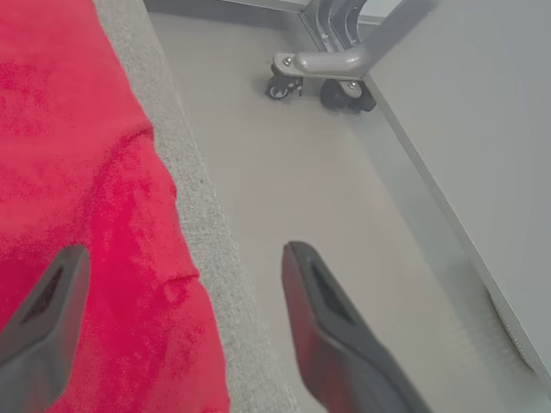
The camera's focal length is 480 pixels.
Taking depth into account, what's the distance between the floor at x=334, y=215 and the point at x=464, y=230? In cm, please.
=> 17.5 cm
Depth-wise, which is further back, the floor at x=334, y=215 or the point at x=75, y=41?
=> the floor at x=334, y=215
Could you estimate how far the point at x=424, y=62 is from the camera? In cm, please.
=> 78.4 cm
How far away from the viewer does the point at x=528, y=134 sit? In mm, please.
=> 667 mm
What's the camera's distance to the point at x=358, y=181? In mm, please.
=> 829 mm
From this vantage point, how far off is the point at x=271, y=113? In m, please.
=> 0.794 m
